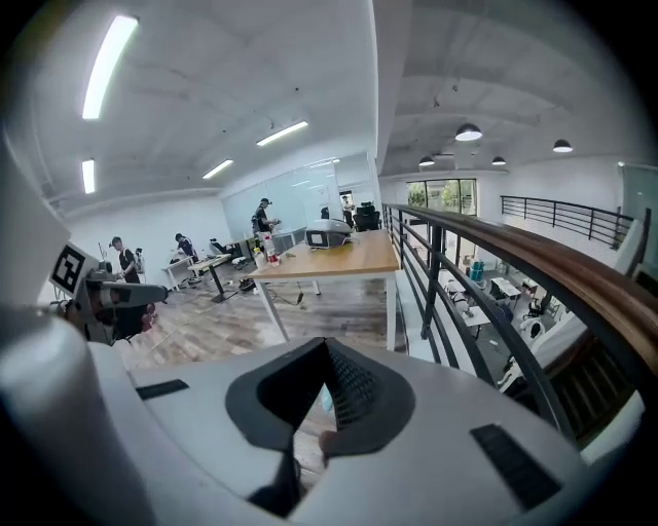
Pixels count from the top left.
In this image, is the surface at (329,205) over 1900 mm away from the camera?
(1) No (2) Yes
2
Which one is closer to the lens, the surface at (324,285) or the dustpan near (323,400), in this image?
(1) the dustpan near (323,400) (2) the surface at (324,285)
1
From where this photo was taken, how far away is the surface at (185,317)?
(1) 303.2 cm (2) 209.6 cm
2
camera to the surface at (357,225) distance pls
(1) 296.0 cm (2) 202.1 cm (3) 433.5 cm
1
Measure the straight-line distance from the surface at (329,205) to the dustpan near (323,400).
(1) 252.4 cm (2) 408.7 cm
2
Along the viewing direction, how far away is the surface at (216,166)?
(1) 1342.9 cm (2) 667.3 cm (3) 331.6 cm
3
